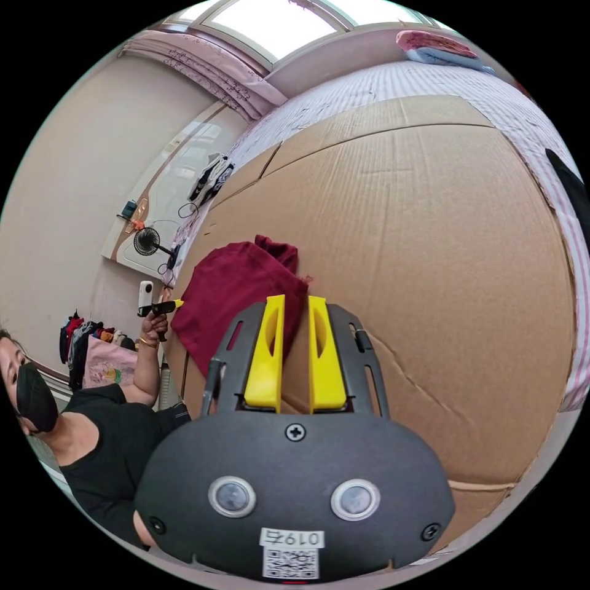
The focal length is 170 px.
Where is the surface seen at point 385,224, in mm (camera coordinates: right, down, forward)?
(149, -124, 253)

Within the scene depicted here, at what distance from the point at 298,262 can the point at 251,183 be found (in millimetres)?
691

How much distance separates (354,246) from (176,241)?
2032 millimetres

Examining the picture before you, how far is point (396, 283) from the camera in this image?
8.52 inches

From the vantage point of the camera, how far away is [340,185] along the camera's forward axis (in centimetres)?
35.1

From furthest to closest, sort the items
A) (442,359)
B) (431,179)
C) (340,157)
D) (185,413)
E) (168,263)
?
(168,263) > (185,413) > (340,157) > (431,179) > (442,359)

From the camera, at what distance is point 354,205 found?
306 mm

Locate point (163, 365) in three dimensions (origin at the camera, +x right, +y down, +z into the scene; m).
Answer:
(-1.396, 0.705, 1.411)

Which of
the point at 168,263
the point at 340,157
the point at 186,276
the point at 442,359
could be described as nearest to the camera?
the point at 442,359

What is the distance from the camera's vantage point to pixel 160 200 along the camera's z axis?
60.55 inches

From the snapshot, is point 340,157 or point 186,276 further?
point 186,276

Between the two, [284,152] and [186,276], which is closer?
[284,152]

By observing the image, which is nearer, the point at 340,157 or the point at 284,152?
the point at 340,157

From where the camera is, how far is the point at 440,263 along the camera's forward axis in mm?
182

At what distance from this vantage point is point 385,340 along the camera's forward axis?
204 mm

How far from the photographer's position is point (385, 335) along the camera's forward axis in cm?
20.6

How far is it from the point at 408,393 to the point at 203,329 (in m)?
0.56

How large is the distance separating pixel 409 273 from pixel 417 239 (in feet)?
0.19

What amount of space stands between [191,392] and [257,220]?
0.67 meters

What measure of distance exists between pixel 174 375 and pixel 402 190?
106.4 centimetres

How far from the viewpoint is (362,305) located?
239 mm

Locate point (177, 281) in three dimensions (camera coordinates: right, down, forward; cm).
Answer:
(-85.8, -12.3, 107.3)

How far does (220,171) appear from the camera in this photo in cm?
129.2
